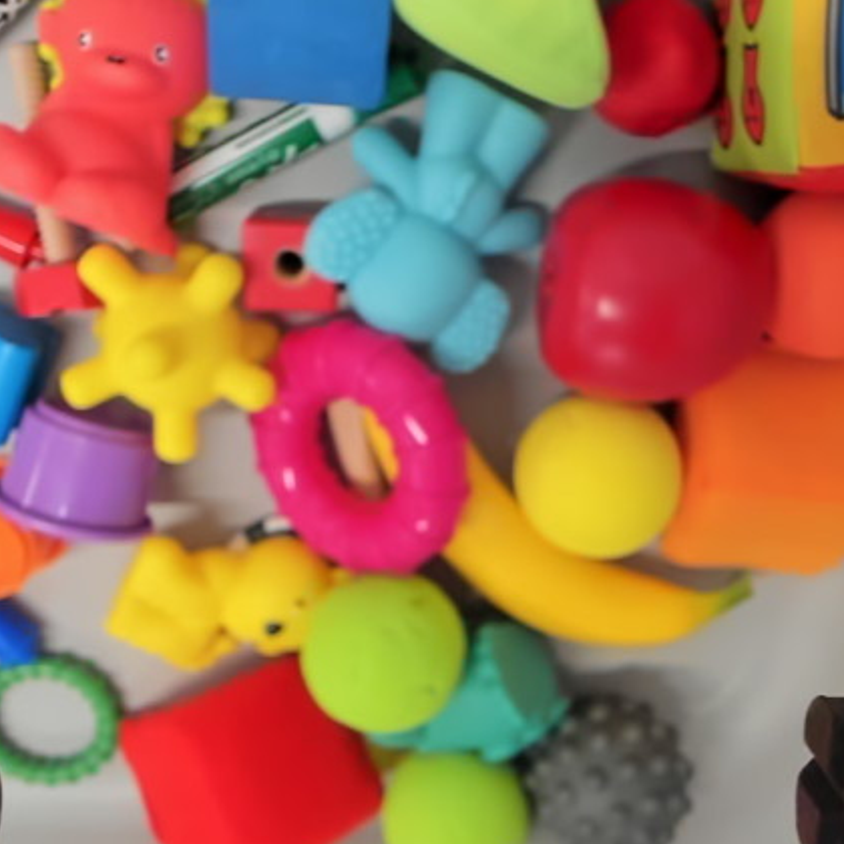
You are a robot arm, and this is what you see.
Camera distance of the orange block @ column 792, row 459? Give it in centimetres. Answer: Around 36.4 centimetres.
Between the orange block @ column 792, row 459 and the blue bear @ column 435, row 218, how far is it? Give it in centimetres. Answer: Around 15.3 centimetres.
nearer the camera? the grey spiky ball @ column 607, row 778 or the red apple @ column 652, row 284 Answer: The red apple.
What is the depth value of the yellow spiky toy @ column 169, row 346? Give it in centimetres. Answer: Around 33.7 centimetres.
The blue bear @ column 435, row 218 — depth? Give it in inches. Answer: Around 13.4 inches.
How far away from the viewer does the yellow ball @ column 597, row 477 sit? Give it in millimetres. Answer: Around 355 millimetres.
